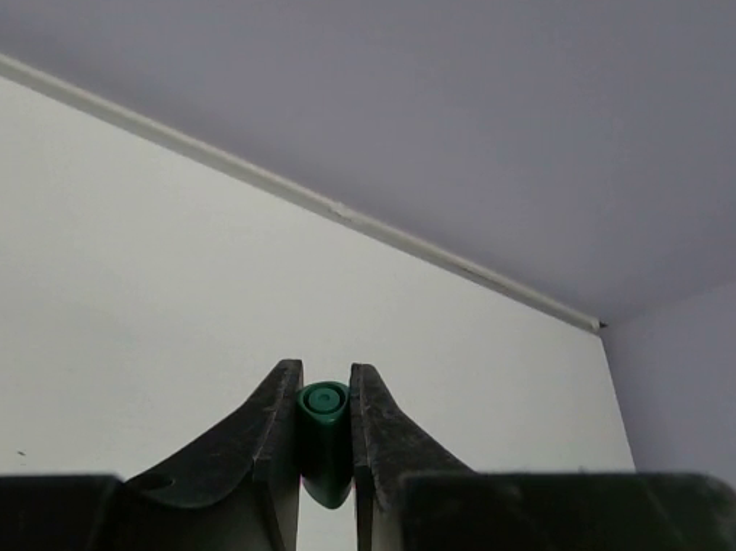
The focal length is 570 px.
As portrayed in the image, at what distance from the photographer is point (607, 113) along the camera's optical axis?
1.700 ft

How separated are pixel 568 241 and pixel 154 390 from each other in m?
0.521

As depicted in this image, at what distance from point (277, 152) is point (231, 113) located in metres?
0.062

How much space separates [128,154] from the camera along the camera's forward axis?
1.488ft

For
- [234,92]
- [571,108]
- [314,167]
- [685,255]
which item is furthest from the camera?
[685,255]

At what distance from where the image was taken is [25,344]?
340 mm

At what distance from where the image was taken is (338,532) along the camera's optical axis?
429 millimetres

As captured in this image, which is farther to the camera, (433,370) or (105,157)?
(433,370)

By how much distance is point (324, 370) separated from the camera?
492mm

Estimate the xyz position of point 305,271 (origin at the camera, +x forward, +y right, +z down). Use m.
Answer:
(0.529, -0.058, -0.003)

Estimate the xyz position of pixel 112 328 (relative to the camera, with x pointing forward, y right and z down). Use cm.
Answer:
(38.2, -17.5, 3.6)

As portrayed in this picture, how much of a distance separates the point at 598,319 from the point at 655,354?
0.317 feet

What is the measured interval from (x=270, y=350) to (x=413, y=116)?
0.237 metres

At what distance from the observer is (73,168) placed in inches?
16.33

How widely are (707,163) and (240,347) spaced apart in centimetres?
49.6

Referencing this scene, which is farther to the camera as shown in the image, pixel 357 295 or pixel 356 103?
pixel 357 295

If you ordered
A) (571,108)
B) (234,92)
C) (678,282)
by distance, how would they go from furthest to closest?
(678,282), (571,108), (234,92)

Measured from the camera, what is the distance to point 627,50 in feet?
1.501

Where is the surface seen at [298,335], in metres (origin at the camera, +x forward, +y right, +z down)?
(0.489, -0.061, 0.052)

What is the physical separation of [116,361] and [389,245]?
33.5 cm

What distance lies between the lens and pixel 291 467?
0.107 meters

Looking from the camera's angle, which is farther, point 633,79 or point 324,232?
point 324,232

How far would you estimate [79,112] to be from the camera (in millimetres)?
440
